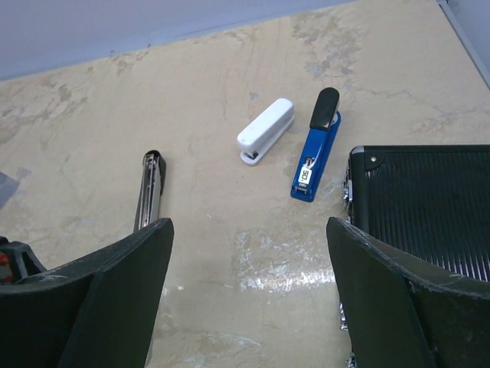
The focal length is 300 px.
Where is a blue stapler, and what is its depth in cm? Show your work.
Location: (325, 119)
Endpoints: (302, 199), (335, 89)
Apparent span = sqrt((335 - 302)^2 + (199 - 89)^2) = 115 px
Real span: about 15.2 cm
Distance from the camera = focal length * real span / apparent span = 300 * 15.2 / 115 = 39.7 cm
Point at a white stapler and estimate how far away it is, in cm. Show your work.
Location: (257, 138)
Endpoints: (241, 157), (289, 101)
Apparent span = sqrt((289 - 241)^2 + (157 - 101)^2) = 74 px
Real span: about 10.6 cm
Distance from the camera = focal length * real span / apparent span = 300 * 10.6 / 74 = 43.0 cm
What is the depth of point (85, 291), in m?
0.073
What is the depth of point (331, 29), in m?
0.531
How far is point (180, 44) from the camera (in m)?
0.583
